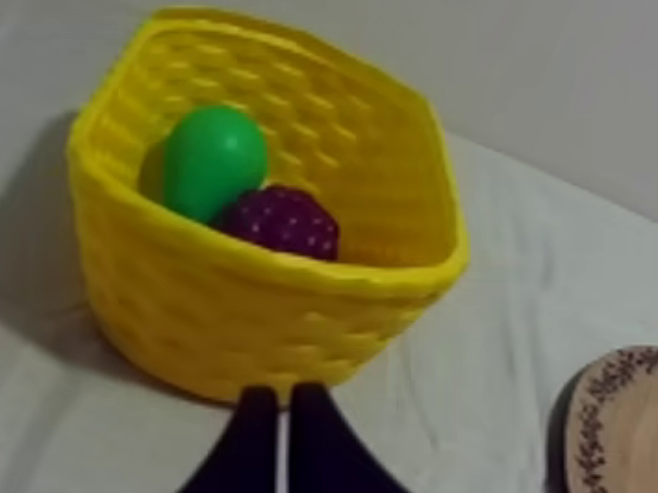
the point at column 43, row 251 or the point at column 191, row 451 in front	point at column 191, row 451
the basket at pixel column 199, row 312 depth (inches)	11.5
extra camera distance the point at column 366, row 91 compared to the point at column 430, row 162 (inches)	2.5
